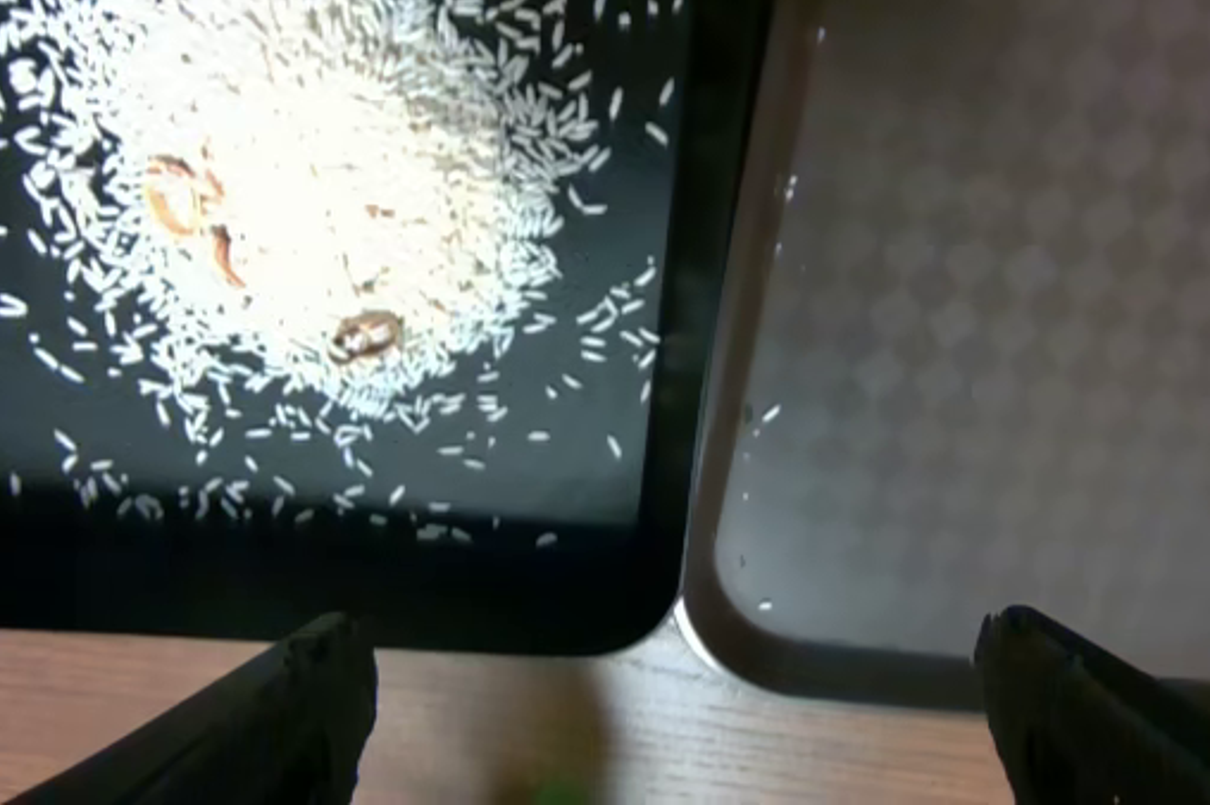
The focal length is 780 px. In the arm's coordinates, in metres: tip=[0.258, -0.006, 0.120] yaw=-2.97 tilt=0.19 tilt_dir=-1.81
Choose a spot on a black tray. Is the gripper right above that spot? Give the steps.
Black tray: at (582, 591)
Going straight down, the gripper lands at: (632, 371)
Error right in the image ≈ -0.015 m
Error up in the image ≈ -0.065 m
Image right, in the arm's axes = (cos(yaw), sin(yaw)) = (cos(-2.97), sin(-2.97)) = (-0.985, -0.171)
Image up, in the arm's axes = (-sin(yaw), cos(yaw)) = (0.171, -0.985)
Move = error right * image right + error up * image up = -0.015 * (-0.985, -0.171) + (-0.065) * (0.171, -0.985) = (0.004, 0.067) m
Target = tip + move = (0.258, -0.006) + (0.004, 0.067) = (0.262, 0.061) m
Length of the move = sqrt(0.004^2 + 0.067^2) = 0.067 m
Lined up (within 0.02 m)? 0.067 >= 0.02, so no
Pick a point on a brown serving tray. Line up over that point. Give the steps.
Brown serving tray: at (1094, 258)
Going straight down, the gripper lands at: (632, 371)
Error right in the image ≈ 0.129 m
Error up in the image ≈ 0.032 m
Image right, in the arm's axes = (cos(yaw), sin(yaw)) = (cos(-2.97), sin(-2.97)) = (-0.985, -0.171)
Image up, in the arm's axes = (-sin(yaw), cos(yaw)) = (0.171, -0.985)
Move = error right * image right + error up * image up = 0.129 * (-0.985, -0.171) + 0.032 * (0.171, -0.985) = (-0.122, -0.054) m
Target = tip + move = (0.258, -0.006) + (-0.122, -0.054) = (0.136, -0.060) m
Length of the move = sqrt((-0.122)^2 + (-0.054)^2) = 0.133 m
Already lined up (within 0.02 m)? 0.133 >= 0.02, so no
